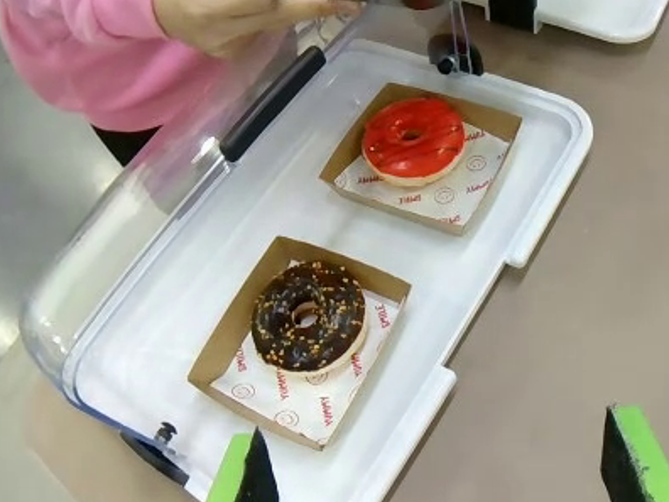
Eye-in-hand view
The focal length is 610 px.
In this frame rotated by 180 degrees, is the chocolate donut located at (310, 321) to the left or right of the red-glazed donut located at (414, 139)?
Right
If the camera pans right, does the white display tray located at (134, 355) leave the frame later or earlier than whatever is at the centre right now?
Earlier
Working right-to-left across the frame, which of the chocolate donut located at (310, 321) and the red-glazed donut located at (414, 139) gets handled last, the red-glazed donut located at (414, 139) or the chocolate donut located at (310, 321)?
The chocolate donut
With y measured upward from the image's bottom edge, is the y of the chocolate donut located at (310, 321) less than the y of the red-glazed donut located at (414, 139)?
Yes
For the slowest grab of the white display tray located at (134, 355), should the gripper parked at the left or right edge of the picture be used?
Right
